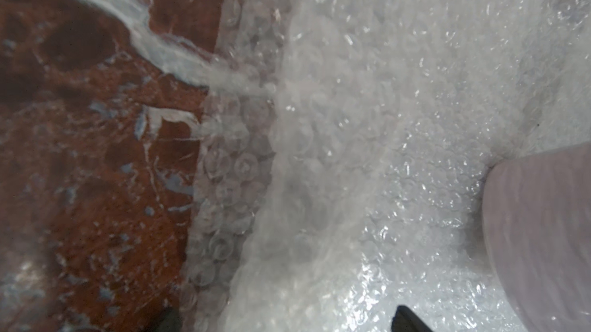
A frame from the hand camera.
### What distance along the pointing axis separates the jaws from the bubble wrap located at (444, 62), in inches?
3.3

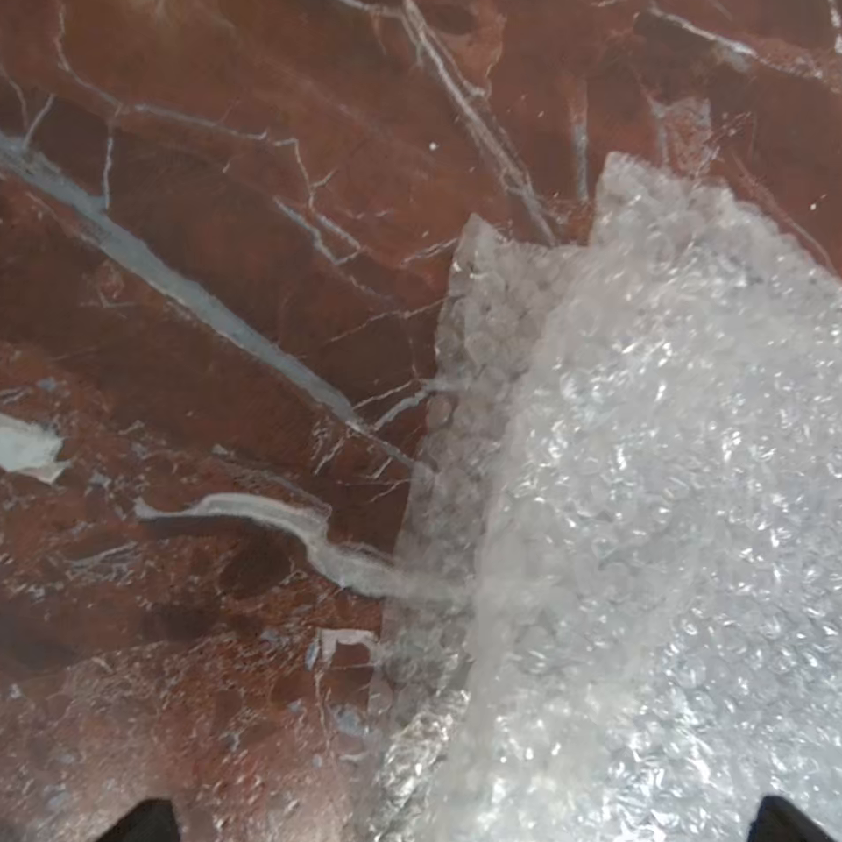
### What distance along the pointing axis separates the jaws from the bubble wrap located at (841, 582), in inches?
4.1

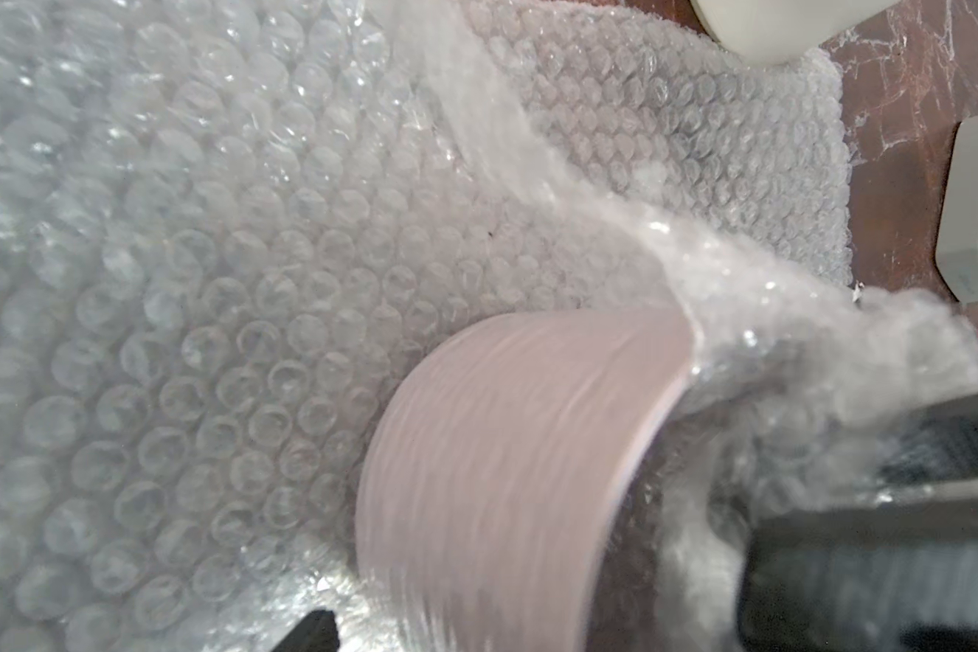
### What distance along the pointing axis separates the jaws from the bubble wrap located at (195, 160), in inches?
2.4

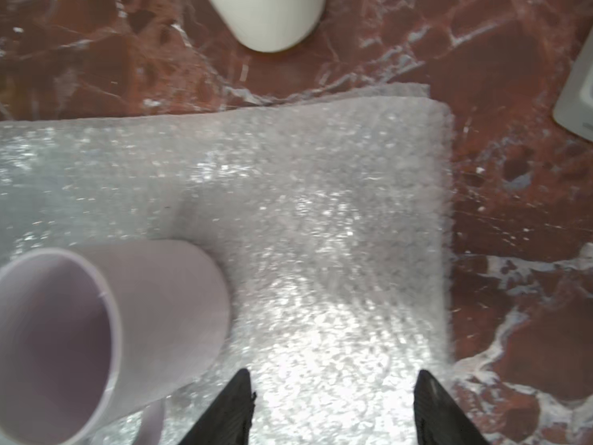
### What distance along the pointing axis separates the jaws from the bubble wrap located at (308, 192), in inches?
5.2

